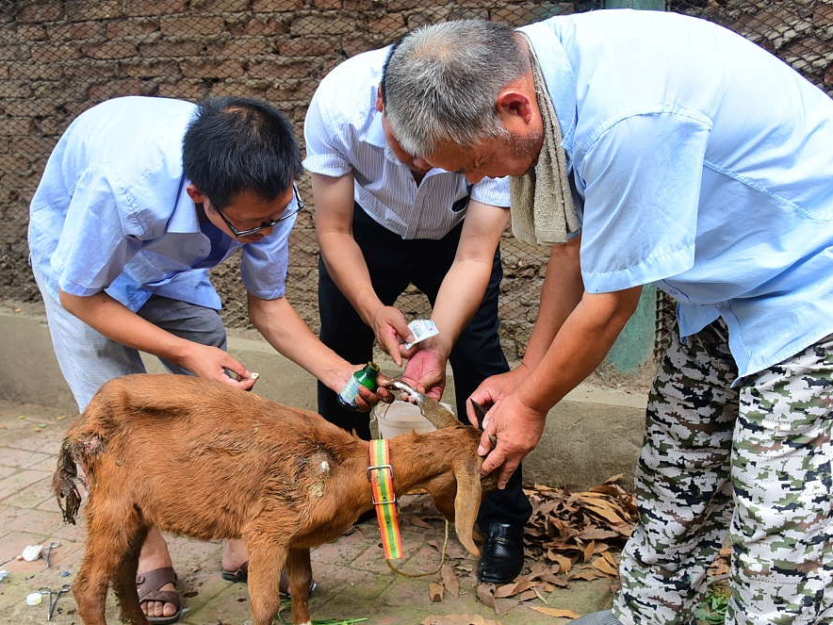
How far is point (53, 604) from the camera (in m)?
4.125
